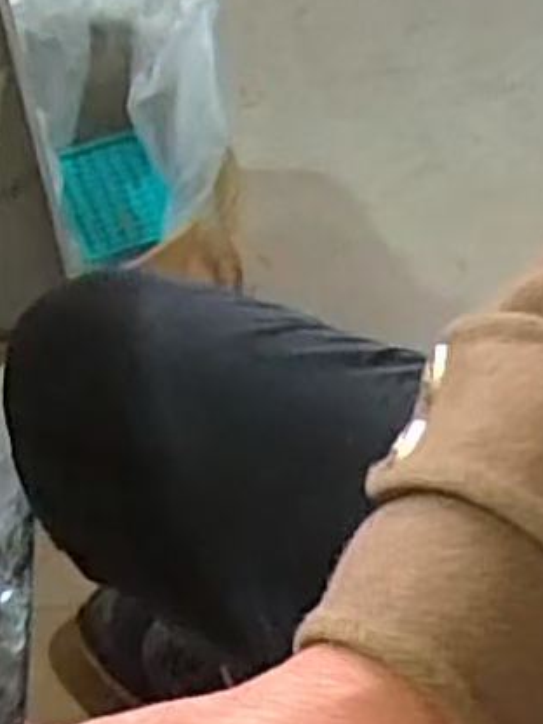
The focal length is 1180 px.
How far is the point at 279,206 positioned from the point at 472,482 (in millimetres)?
1098

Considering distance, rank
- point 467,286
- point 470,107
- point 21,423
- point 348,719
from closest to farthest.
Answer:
point 348,719, point 21,423, point 467,286, point 470,107

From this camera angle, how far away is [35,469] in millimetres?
504

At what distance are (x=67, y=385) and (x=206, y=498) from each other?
0.251 feet

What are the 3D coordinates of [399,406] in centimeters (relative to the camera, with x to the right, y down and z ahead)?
(5.1, 1.8, 47.7)

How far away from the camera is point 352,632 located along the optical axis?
0.244 m

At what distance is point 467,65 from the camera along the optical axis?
4.826ft

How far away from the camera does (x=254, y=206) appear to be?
1.338 metres

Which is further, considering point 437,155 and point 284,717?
point 437,155

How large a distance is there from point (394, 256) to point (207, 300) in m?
0.824

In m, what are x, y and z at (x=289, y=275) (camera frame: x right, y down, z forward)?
(0.019, -0.092, 1.307)

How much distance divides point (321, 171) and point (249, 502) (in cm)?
94.7

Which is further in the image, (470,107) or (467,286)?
(470,107)

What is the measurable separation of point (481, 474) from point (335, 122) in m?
1.200

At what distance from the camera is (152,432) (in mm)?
483

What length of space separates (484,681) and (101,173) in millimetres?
910

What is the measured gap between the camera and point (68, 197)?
106.0 centimetres

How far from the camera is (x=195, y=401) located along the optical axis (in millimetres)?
479

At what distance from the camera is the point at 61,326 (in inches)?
19.30

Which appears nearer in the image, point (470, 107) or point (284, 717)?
point (284, 717)

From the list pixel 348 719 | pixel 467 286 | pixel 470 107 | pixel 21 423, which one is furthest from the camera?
pixel 470 107

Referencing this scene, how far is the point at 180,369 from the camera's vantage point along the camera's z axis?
0.482m

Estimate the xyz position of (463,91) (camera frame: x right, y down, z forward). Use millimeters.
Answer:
(222, -312, 1443)
